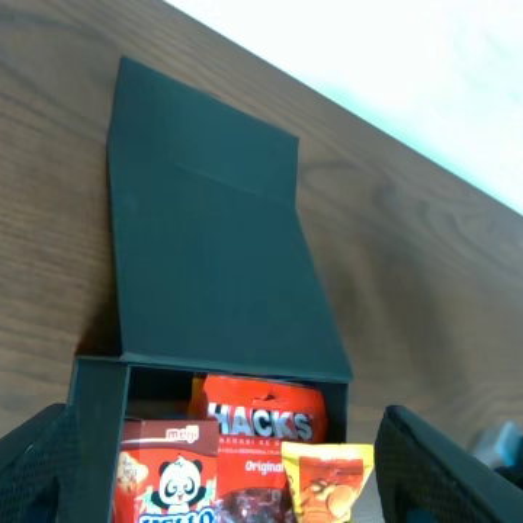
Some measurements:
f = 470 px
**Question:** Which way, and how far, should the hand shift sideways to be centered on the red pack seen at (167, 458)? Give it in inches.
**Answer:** left: 1.3 inches

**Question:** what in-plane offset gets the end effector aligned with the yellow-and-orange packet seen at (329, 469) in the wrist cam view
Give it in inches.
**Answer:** right: 2.9 inches; down: 8.1 inches

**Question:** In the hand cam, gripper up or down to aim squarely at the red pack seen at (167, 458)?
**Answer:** down

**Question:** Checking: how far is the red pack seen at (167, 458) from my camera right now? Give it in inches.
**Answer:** 10.9 inches

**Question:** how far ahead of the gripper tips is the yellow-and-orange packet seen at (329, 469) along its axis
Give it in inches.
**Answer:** 6.4 inches

